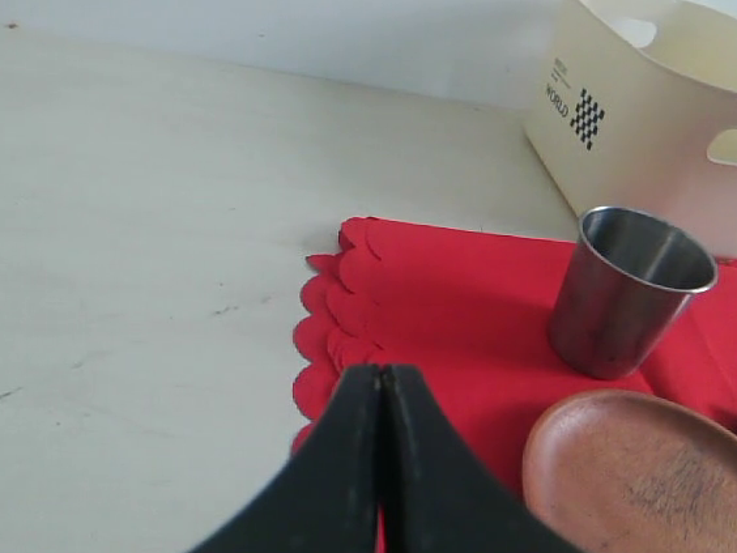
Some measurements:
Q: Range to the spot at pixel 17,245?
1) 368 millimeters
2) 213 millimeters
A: 1) 368 millimeters
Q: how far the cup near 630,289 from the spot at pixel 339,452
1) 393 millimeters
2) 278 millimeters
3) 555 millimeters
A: 2) 278 millimeters
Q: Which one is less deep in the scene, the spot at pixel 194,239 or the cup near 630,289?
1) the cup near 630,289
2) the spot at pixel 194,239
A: 1) the cup near 630,289
